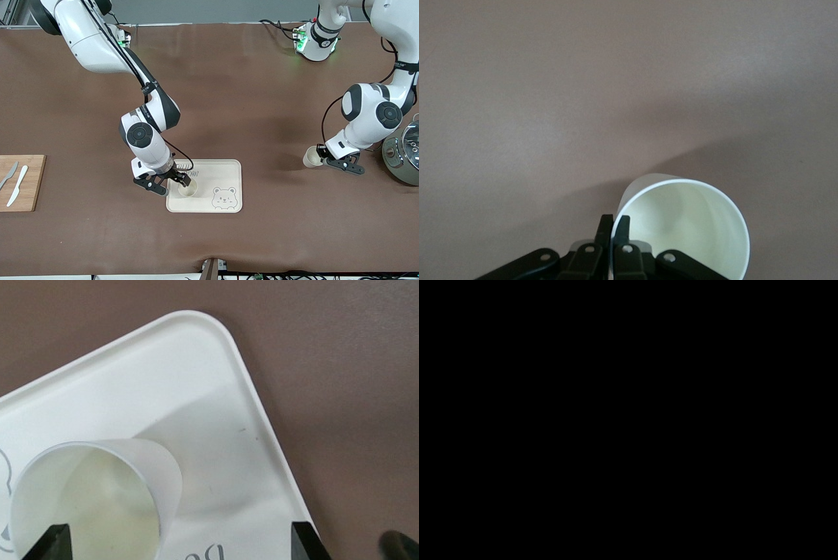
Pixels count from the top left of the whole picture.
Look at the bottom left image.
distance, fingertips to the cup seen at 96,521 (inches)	4
